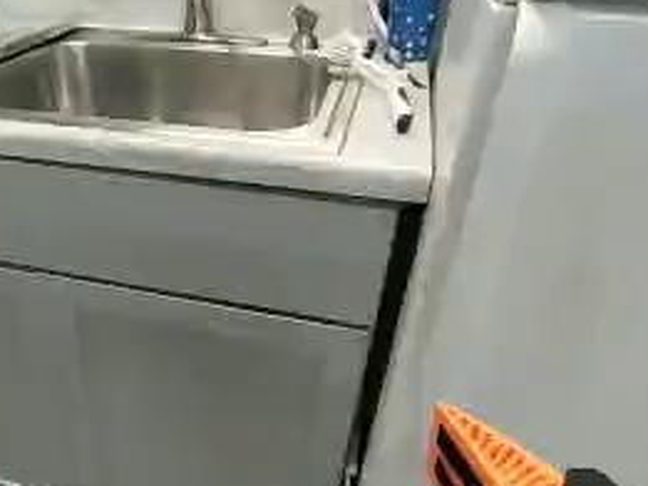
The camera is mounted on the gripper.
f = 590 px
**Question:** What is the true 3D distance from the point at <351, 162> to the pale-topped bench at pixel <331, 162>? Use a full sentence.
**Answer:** A straight line from the point at <351, 162> to the pale-topped bench at pixel <331, 162> would be 1.9 centimeters long.

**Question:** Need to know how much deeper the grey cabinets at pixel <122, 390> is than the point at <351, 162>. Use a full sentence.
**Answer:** The additional distance from the camera to the grey cabinets at pixel <122, 390>, beyond the point at <351, 162>, is 15.6 centimeters.

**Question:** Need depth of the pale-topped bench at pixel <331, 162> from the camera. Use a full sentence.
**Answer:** The pale-topped bench at pixel <331, 162> is at a depth of 61.6 centimeters.

